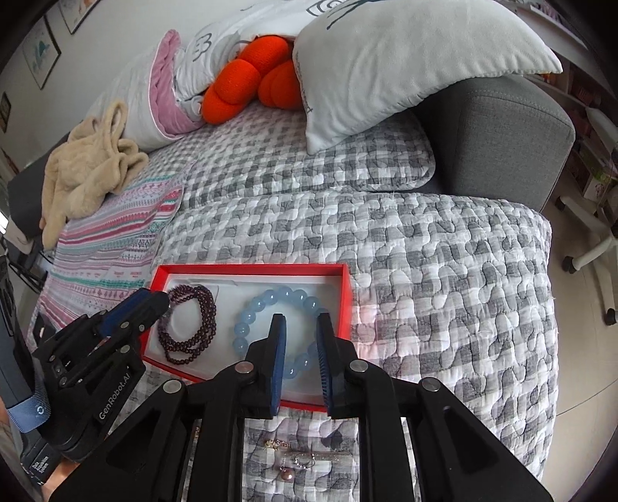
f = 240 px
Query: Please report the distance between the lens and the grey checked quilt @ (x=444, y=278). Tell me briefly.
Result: I'd estimate 7.2 inches.
